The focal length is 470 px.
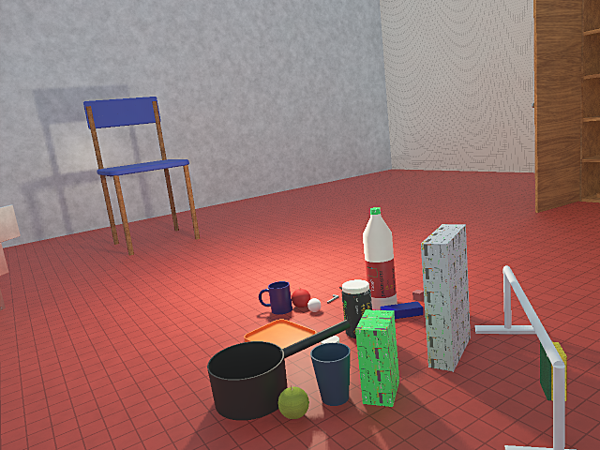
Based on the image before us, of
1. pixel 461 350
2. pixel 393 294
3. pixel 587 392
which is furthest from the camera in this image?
pixel 393 294

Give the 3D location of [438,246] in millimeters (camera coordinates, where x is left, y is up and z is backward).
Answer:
(-298, -45, -1006)

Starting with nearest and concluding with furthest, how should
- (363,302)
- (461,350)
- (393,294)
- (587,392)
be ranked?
(587,392) < (461,350) < (363,302) < (393,294)

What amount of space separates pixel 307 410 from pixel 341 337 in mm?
363

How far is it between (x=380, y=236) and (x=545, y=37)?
1.573 m

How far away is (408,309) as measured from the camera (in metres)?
1.359

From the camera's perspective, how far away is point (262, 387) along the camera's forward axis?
0.964 metres

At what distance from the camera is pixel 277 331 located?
136.8cm

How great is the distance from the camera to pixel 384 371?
0.944m

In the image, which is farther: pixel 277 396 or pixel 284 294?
pixel 284 294

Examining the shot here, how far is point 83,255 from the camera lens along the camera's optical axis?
265.0 cm

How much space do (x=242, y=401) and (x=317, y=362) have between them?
0.571ft

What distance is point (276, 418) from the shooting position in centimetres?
96.6

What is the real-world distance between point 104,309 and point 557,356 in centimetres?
150.5

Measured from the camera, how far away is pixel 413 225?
8.009 feet

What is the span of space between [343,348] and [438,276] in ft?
0.853

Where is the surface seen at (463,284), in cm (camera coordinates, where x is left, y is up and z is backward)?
(-39.5, -14.4, -112.9)

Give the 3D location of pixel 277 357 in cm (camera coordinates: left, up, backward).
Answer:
(5.3, -30.9, -108.7)

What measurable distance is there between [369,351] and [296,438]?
8.62 inches

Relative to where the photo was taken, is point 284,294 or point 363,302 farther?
point 284,294

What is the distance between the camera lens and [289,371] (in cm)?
114.3

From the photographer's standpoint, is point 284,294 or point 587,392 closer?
point 587,392

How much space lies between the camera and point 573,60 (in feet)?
7.723
